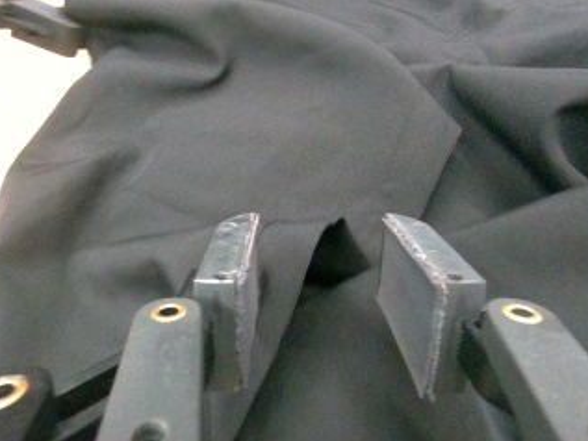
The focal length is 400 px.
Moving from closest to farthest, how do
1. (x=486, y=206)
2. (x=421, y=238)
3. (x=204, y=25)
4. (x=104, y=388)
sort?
(x=104, y=388) → (x=421, y=238) → (x=486, y=206) → (x=204, y=25)

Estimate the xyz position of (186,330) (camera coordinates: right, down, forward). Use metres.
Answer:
(-0.018, 0.018, 0.066)

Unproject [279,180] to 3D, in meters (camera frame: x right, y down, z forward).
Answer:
(-0.007, -0.019, 0.194)

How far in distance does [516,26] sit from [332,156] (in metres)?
0.138

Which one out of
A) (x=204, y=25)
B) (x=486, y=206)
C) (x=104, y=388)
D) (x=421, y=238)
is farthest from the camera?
(x=204, y=25)

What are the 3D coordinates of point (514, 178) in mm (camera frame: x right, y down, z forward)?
(92, -17, 169)

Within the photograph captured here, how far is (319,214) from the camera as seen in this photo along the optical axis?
18.3 centimetres

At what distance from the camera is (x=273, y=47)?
0.737 feet

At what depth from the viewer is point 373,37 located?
0.253m

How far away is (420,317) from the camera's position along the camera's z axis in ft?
0.276

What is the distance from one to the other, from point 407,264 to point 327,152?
11.5 centimetres

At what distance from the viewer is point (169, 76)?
0.762 ft

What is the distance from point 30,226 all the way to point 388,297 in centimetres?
16.3

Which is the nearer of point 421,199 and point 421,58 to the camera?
point 421,199

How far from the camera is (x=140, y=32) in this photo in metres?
0.243

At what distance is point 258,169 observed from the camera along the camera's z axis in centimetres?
19.7

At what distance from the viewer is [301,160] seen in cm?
19.7

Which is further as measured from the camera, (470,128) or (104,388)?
(470,128)

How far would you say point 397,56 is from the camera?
0.777 feet

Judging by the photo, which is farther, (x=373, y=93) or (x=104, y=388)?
(x=373, y=93)

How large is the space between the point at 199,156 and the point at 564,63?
19.1 cm

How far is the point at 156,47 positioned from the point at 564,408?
10.17 inches

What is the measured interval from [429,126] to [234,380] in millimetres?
152
